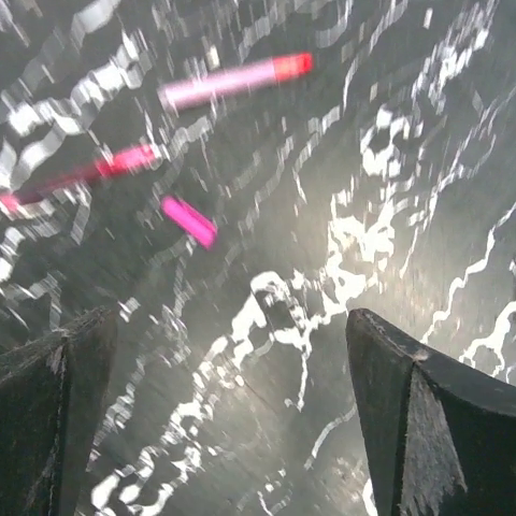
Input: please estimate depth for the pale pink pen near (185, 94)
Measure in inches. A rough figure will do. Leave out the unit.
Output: 13
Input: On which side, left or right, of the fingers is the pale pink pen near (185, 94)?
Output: left
